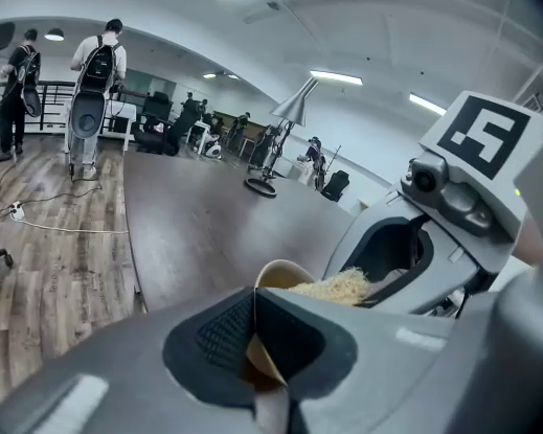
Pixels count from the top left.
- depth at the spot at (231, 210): 36.1 cm
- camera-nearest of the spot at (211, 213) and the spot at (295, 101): The spot at (211, 213)
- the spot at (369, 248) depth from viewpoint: 12.7 cm
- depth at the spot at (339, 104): 353.3 cm
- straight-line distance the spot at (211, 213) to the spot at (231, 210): 5.9 cm
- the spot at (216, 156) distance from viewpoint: 365.2 cm
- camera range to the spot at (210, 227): 27.2 cm
